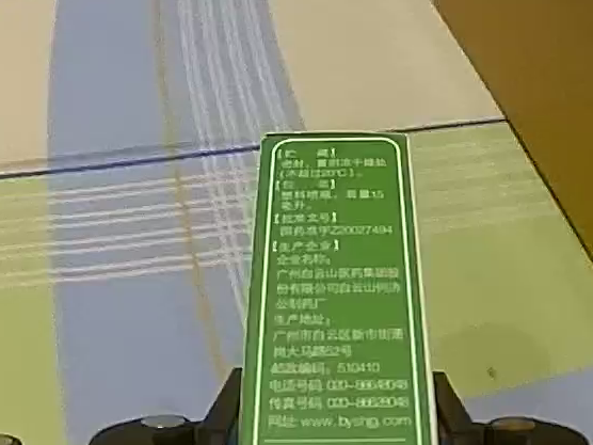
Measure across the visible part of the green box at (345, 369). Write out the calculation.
Physical size: about 2.9 cm
Edge pixels: (243, 369), (431, 369)
Apparent size = 431 - 243 = 188 px
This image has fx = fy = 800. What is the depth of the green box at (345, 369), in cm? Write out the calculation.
Depth = focal length * physical size / apparent size = 800 * 2.9 / 188 = 12.3 cm
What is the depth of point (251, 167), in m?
0.434
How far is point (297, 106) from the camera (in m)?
0.473
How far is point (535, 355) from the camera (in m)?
0.371
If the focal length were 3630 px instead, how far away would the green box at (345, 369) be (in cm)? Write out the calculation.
Depth = focal length * physical size / apparent size = 3630 * 2.9 / 188 = 56.0 cm
